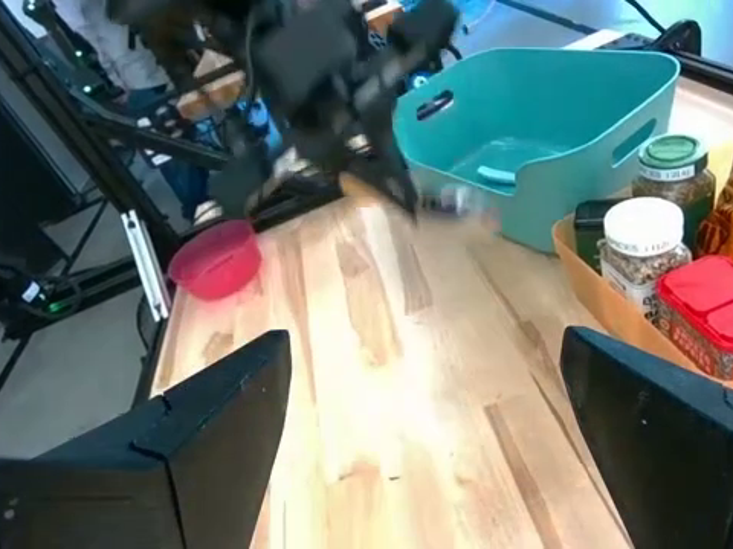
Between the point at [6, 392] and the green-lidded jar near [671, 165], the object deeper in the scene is the point at [6, 392].
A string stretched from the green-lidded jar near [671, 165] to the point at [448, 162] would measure thirteen inches.
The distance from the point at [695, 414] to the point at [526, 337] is fourteen inches.
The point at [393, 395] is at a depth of sixteen inches.
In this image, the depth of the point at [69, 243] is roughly one hundred thirty-nine inches.
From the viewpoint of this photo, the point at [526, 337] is sixteen inches away.
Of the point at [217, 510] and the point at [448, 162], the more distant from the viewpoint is the point at [448, 162].
